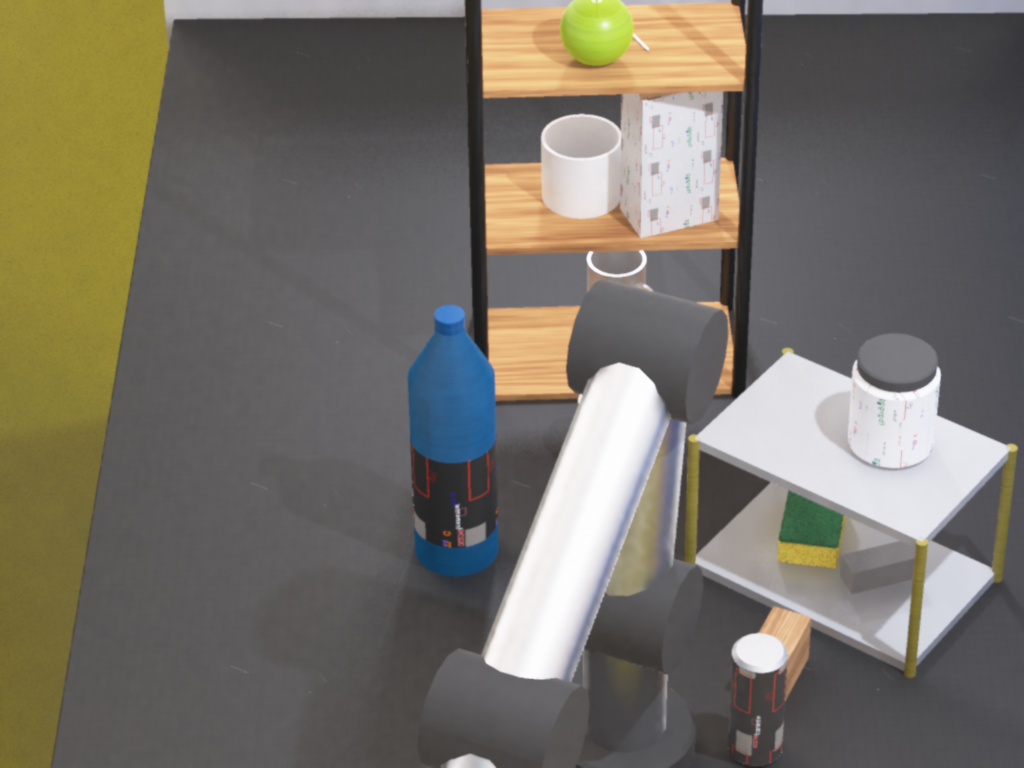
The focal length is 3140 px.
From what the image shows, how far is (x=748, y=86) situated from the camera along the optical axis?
3.24 meters

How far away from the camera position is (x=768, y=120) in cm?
392.1

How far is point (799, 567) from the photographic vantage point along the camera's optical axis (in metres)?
3.26

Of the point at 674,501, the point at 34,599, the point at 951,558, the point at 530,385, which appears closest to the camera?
the point at 674,501

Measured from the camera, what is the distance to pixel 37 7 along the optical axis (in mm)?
5388

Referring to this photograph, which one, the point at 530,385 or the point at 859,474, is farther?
the point at 530,385

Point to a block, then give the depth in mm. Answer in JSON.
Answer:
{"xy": [877, 566], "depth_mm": 3219}

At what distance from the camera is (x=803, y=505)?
3285mm

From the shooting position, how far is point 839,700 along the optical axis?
312.6cm

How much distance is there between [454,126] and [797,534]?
900 mm

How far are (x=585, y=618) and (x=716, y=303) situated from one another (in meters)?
0.97

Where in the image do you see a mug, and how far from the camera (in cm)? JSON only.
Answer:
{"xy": [581, 166], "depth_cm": 336.4}

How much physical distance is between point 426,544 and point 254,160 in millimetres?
782

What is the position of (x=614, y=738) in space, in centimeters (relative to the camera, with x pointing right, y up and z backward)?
(9.8, -34.0, -301.5)

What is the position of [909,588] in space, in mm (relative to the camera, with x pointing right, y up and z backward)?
(409, -210, -3235)

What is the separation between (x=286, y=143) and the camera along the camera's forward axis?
389.5 cm

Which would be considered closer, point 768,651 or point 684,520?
point 768,651

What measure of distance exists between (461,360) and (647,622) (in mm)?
376

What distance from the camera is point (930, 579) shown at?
127.76 inches
